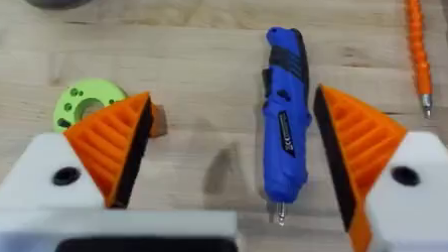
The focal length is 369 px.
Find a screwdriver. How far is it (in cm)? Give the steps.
Pixel: (284, 107)
Opposite edges: (286, 29), (286, 203)
Size in the image = 203 - 29 = 174 px
Real size ≈ 20.0 cm
Distance from the camera = focal length × real size / size in the image = 369 × 20.0 / 174 = 42.4 cm
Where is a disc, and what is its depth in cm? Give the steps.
Pixel: (85, 101)
Opposite edges: (53, 115), (113, 83)
Size in the image = √((113 - 53)² + (115 - 83)²) = 68 px
Real size ≈ 7.9 cm
Distance from the camera = focal length × real size / size in the image = 369 × 7.9 / 68 = 42.9 cm
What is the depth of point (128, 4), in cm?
50.6
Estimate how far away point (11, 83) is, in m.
0.475
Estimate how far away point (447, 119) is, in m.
0.443
